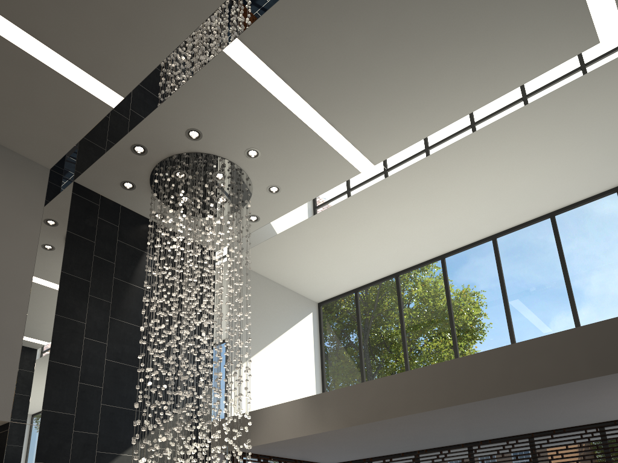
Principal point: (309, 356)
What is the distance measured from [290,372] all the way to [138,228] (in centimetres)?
340

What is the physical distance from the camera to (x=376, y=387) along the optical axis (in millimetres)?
6059

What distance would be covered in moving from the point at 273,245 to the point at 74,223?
9.58ft

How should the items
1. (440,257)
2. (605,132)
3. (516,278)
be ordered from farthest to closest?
(440,257) > (516,278) > (605,132)

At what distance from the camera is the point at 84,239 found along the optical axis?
648 centimetres

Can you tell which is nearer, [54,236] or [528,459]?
[54,236]

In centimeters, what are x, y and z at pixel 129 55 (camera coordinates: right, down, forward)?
(-170, -285, 493)

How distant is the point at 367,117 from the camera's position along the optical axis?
5.76 metres

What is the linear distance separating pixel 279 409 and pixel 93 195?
369 cm

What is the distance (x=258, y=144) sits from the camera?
20.0 feet

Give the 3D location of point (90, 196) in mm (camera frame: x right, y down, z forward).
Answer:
(-2812, -2059, 6708)

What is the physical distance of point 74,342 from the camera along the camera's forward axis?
604cm

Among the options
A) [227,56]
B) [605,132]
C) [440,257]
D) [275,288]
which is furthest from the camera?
[275,288]

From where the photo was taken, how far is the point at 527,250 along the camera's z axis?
7.73 metres

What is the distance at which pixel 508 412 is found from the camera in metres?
5.78

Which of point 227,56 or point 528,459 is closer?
point 227,56

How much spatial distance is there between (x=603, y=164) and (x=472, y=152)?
5.93 feet

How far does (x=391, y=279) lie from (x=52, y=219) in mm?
5421

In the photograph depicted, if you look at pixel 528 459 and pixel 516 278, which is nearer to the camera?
pixel 528 459

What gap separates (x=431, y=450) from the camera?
25.9ft

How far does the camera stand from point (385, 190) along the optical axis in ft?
22.9

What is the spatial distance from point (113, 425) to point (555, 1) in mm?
6192

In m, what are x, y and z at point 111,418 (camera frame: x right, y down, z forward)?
(-2.34, 0.73, 6.17)
